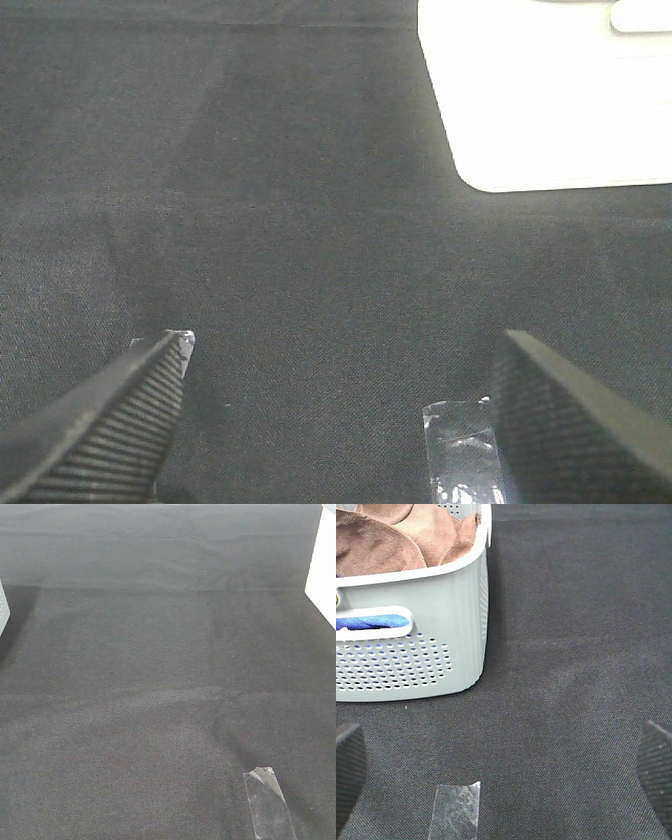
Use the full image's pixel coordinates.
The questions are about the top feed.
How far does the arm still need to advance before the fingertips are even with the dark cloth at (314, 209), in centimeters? Roughly 34.8 centimeters.
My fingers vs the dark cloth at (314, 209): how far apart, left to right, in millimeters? 12 millimeters left.
